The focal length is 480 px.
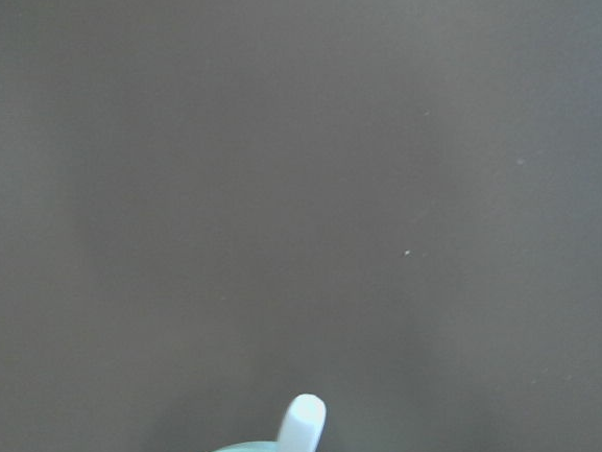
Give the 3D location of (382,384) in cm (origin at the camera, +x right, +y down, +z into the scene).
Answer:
(4.4, 8.7, 26.4)

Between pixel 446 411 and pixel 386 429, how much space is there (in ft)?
0.109

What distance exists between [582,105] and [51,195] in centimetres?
32.4

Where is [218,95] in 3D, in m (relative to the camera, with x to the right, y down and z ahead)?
(-0.051, -0.081, 0.299)

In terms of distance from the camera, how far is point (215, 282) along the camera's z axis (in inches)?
11.42

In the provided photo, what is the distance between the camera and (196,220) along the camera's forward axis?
29.6cm

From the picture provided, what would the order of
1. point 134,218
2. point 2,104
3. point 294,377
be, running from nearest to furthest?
point 294,377 → point 134,218 → point 2,104

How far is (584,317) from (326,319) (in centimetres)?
13.2

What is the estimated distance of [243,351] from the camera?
0.928 ft

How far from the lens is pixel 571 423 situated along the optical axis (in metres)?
0.243

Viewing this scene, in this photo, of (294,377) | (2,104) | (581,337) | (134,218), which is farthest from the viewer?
(2,104)

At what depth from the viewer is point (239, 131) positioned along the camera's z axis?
29.4 centimetres

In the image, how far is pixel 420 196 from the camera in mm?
267

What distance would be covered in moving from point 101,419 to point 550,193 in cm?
29.4

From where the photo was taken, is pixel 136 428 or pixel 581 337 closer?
pixel 581 337

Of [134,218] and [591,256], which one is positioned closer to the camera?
[591,256]

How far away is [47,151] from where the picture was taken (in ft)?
1.065

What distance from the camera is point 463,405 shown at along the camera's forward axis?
0.834 ft

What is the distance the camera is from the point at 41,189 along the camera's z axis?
32.4 centimetres

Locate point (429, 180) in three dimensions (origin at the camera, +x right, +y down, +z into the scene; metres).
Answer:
(0.070, -0.025, 0.267)

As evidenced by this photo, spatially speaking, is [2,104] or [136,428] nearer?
[136,428]

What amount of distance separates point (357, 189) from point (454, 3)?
4.56 inches

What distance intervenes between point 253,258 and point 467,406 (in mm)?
142
